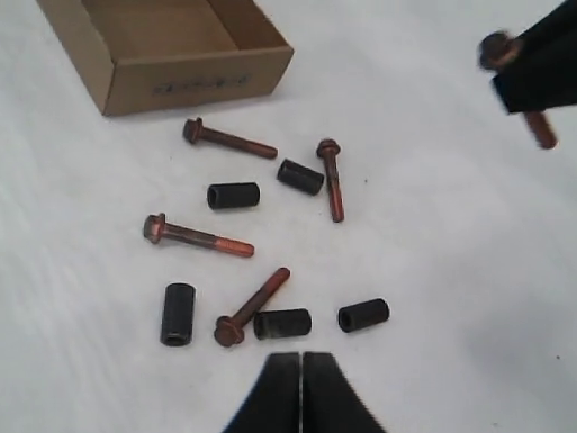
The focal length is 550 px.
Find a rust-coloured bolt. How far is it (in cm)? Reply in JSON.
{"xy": [195, 132], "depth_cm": 39.5}
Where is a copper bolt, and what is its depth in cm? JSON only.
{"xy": [327, 151], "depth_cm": 44.4}
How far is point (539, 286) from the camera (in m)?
0.49
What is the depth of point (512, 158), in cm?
58.0
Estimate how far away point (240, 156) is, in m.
0.42
